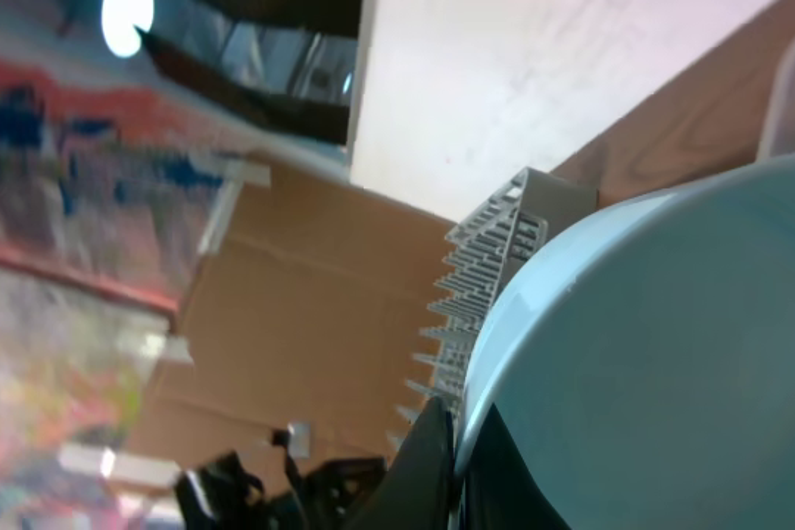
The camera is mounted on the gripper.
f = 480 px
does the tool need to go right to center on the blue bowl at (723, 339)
yep

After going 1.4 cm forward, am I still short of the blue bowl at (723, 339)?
yep

